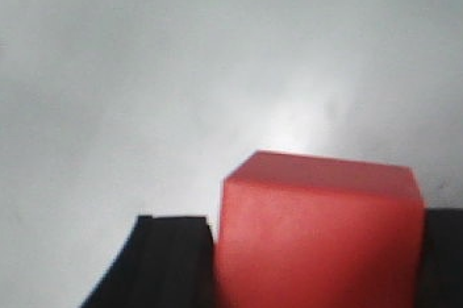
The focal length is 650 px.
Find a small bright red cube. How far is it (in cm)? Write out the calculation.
Pixel: (320, 244)
Edges: (216, 264), (414, 286)
Size in pixels = √((414 - 216)² + (286 - 264)²) = 199 px
True size ≈ 3.1 cm
Depth = focal length · true size / size in pixels = 650 · 3.1 / 199 = 10.1 cm
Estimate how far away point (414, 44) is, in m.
0.222
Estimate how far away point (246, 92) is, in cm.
22.6
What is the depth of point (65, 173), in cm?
22.9
